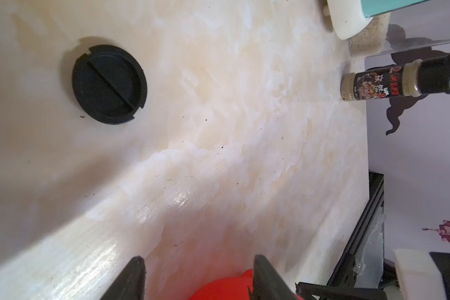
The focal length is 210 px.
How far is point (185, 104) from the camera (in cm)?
14.8
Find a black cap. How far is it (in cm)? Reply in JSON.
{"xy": [109, 84], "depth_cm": 11.1}
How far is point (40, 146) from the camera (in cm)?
10.1
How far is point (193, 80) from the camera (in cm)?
15.0
